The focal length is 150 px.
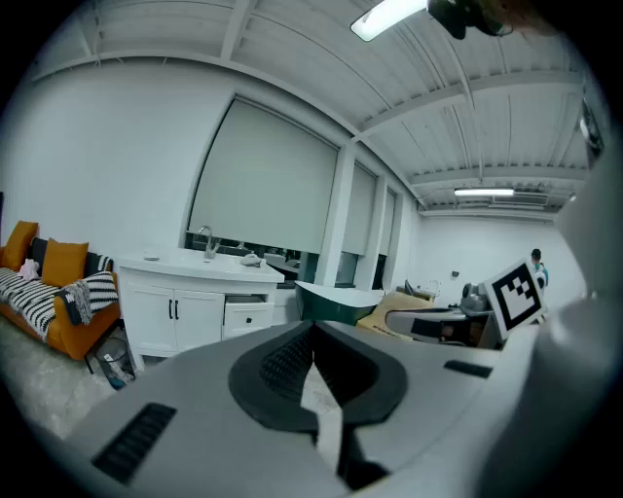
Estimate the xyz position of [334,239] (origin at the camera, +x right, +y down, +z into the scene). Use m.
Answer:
(0.302, -0.126, 1.934)

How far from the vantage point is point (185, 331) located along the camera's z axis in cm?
67.3

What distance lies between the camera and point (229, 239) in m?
1.402

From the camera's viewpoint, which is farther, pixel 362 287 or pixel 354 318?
pixel 362 287

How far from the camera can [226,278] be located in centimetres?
77.8

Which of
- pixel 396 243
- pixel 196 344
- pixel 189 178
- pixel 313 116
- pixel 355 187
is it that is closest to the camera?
pixel 196 344

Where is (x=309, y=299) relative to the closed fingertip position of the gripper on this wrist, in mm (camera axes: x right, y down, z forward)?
(-31, 382, 1129)

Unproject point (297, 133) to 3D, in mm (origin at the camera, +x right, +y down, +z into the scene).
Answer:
(-190, -1544, 1659)

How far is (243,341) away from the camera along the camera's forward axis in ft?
0.230

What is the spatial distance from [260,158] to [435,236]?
4601 millimetres

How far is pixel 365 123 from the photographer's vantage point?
176.8 centimetres

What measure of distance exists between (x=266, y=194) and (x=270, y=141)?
666 mm

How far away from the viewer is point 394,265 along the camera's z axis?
9.681 ft

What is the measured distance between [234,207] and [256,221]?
0.275m

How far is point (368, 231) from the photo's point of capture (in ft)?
8.574

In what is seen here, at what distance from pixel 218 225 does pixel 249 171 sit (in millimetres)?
662

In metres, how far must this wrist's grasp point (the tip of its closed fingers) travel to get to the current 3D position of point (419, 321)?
0.116

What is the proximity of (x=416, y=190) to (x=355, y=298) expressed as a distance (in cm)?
320.3

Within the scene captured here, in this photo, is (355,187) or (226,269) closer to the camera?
(226,269)

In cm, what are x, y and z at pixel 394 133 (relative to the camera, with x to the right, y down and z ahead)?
(133.0, -185.5, 180.7)

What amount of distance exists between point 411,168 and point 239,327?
12.402 ft

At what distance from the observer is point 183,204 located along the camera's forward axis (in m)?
0.970

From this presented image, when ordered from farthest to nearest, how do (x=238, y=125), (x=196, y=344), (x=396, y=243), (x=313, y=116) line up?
(x=396, y=243) > (x=313, y=116) > (x=238, y=125) > (x=196, y=344)

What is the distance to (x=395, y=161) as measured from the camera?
8.057 ft

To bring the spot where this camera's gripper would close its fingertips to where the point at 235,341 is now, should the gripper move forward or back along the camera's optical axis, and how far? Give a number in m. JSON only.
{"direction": "back", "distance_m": 0.041}

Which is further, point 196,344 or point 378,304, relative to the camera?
point 378,304

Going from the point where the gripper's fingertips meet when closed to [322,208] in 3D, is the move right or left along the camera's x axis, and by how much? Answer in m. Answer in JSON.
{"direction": "right", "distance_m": 0.145}
